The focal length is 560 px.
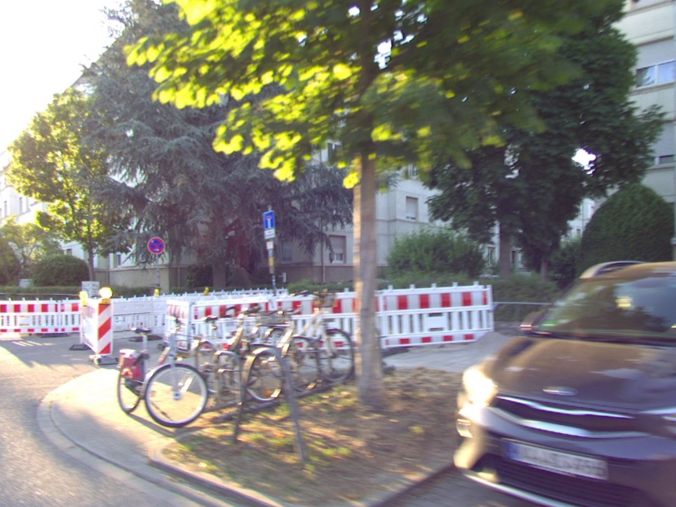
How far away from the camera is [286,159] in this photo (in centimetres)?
618

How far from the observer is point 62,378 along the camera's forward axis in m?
9.60

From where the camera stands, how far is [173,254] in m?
25.4

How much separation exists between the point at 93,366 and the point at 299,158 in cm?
717

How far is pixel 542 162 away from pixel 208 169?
13.9 m

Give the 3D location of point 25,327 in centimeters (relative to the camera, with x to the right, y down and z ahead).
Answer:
(-988, 230, 1812)

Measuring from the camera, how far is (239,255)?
27864 mm

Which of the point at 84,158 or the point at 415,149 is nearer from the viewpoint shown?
the point at 415,149

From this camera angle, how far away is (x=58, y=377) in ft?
31.8

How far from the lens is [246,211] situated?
961 inches

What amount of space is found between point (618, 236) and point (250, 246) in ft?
55.6

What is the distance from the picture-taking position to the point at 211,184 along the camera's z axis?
69.4ft

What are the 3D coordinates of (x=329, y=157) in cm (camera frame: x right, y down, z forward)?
(-7, -89, 544)

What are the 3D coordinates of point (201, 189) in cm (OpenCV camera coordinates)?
(-516, -235, 2174)

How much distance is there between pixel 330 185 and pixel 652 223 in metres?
14.7

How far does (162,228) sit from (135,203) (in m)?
1.77

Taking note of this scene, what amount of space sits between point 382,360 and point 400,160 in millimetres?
2819

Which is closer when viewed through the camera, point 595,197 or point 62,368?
point 62,368

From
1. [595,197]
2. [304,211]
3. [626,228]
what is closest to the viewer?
[595,197]

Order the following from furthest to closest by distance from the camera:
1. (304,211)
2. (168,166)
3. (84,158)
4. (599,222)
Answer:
(304,211)
(84,158)
(168,166)
(599,222)

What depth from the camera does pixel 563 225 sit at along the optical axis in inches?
516

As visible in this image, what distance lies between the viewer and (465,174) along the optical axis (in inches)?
471
